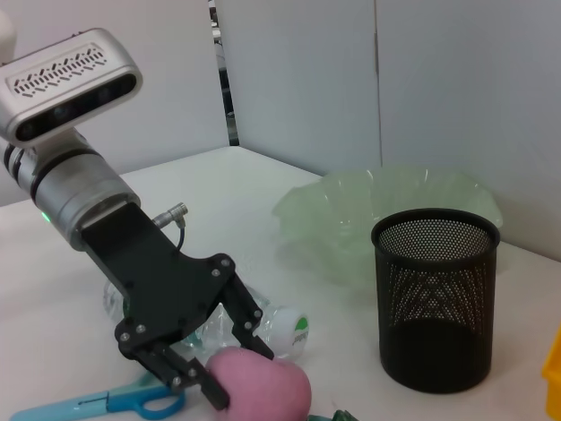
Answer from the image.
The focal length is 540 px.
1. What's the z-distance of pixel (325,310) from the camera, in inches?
19.0 inches
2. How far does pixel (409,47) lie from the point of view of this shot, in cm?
59.3 centimeters
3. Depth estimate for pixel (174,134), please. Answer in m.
0.961 meters
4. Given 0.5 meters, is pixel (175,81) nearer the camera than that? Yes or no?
No
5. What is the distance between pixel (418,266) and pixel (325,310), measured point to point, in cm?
16.3 centimeters
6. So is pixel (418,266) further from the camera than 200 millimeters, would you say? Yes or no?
Yes
